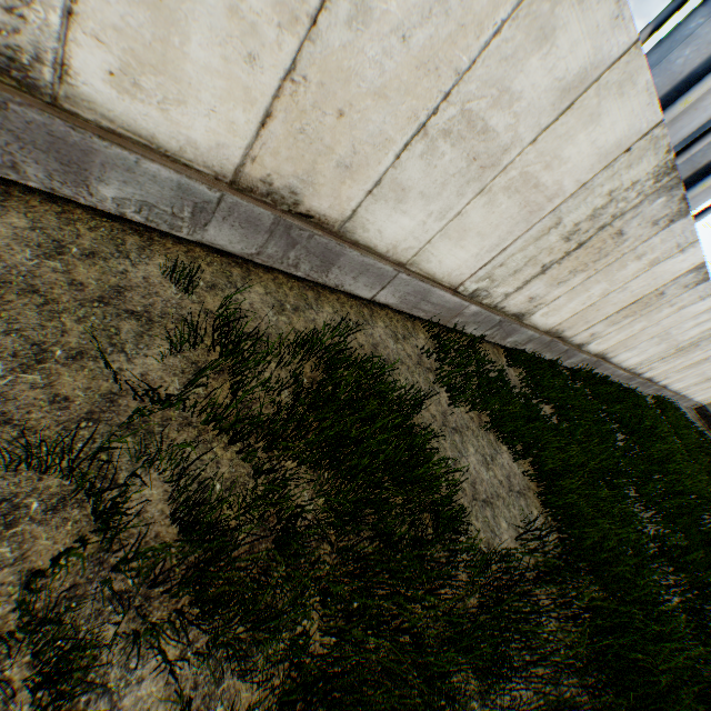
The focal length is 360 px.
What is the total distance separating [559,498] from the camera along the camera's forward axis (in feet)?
17.0

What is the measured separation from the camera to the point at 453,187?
3.91m

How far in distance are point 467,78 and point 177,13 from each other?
220 centimetres

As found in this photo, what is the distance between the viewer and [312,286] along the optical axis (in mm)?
4758

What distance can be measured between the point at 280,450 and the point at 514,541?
3.45m

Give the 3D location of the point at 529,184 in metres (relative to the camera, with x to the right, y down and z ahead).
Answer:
(2.04, -2.00, 4.18)

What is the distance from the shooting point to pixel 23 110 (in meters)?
2.37

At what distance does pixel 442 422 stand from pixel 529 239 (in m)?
2.87

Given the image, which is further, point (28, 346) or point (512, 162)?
point (512, 162)

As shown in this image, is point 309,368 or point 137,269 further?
point 309,368

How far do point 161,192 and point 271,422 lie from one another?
221cm

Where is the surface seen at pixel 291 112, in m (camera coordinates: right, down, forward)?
(-0.51, -1.95, 2.85)

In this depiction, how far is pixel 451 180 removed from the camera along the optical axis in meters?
3.83

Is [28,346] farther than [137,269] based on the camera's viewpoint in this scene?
No

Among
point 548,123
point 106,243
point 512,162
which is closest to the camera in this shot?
point 106,243

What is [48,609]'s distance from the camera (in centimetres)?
162

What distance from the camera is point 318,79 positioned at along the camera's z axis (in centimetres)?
271

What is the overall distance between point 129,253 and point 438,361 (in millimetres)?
4352

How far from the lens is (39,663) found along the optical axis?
1594mm

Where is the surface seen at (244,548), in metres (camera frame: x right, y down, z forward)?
(-0.78, 1.35, 2.49)

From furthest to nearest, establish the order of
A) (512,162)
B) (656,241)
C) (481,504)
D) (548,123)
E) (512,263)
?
(656,241)
(512,263)
(481,504)
(512,162)
(548,123)

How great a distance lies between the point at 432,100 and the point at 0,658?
4.47 metres

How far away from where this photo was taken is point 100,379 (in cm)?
249
